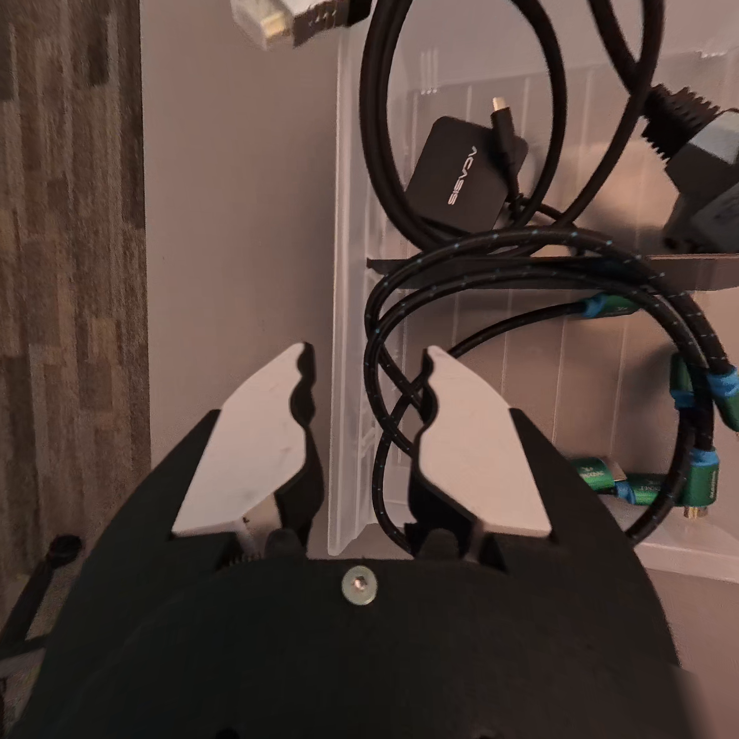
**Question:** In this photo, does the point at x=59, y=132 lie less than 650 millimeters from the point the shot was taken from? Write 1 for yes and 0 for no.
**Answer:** 0

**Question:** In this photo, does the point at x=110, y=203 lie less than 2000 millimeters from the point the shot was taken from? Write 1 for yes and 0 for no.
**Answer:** 1

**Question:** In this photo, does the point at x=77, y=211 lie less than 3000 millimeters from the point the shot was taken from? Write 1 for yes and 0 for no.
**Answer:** 1

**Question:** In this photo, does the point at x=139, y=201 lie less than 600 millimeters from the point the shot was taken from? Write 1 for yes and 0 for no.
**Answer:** 0

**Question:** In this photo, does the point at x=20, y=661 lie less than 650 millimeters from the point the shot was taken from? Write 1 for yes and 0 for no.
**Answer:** 0

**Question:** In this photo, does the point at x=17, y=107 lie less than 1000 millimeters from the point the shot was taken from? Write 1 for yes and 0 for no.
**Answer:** 0

